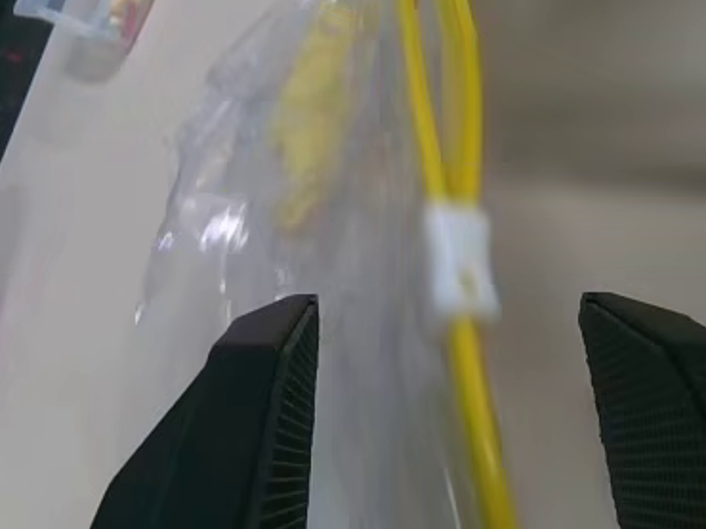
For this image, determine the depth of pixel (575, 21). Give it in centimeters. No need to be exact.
16 cm.
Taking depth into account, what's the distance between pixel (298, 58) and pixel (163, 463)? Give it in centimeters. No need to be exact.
19 cm.
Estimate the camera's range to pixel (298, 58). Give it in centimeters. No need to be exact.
24 cm.
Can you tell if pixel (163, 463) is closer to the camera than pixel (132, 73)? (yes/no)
Yes.
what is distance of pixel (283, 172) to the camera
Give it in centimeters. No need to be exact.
22 cm.
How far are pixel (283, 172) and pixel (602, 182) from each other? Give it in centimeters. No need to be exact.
11 cm.
